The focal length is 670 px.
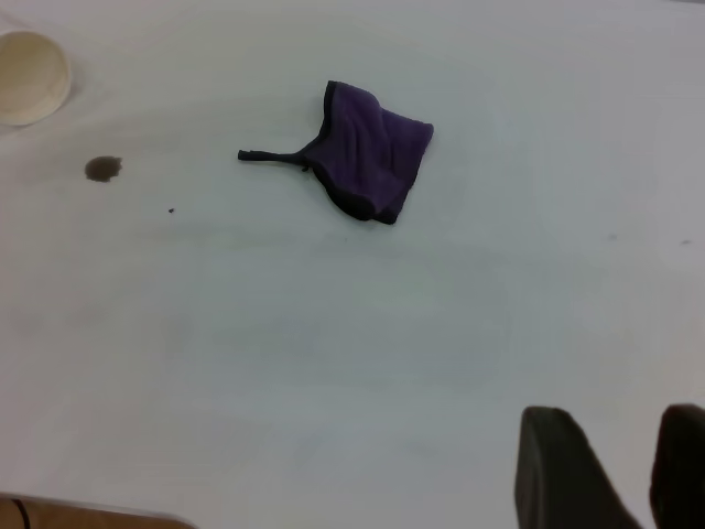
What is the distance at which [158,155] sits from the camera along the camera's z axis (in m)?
0.623

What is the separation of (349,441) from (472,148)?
301 mm

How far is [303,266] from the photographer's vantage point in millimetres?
559

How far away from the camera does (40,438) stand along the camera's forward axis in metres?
0.485

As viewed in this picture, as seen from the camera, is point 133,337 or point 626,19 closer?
point 133,337

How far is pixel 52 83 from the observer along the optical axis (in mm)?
653

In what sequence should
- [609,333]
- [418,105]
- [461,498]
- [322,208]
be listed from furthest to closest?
[418,105] → [322,208] → [609,333] → [461,498]

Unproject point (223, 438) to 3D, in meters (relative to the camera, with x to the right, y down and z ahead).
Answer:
(-0.089, 0.121, 0.483)

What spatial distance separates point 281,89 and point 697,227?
0.402 meters

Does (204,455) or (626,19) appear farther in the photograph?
(626,19)

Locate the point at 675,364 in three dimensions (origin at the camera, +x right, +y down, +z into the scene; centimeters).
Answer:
(24.9, 7.1, 51.1)

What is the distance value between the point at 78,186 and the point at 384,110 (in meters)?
0.289

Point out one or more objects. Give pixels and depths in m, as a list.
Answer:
- rag (369, 154): 0.609 m

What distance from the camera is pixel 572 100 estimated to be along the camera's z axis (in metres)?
0.657

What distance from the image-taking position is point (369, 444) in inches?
18.88

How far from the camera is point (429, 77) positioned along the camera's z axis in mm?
675

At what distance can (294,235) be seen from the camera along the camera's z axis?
57.6 centimetres

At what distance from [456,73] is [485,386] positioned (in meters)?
0.335
